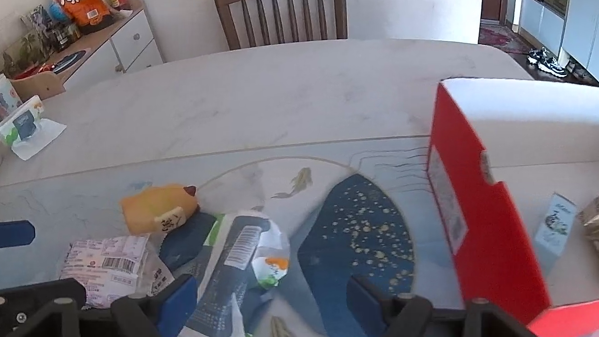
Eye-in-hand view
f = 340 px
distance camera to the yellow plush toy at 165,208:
30.6 cm
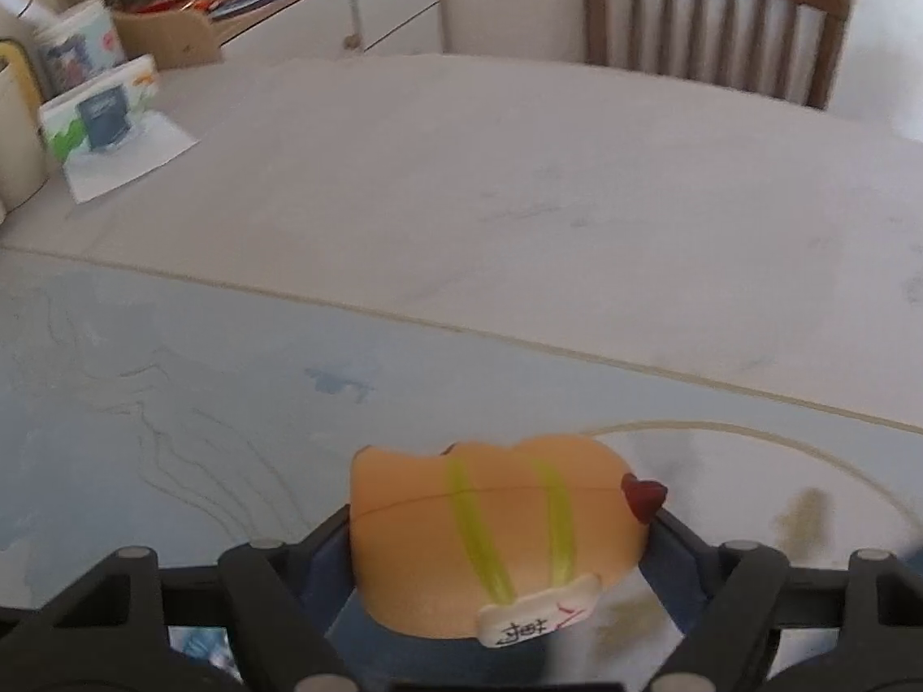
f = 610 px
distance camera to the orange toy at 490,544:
11.1 cm
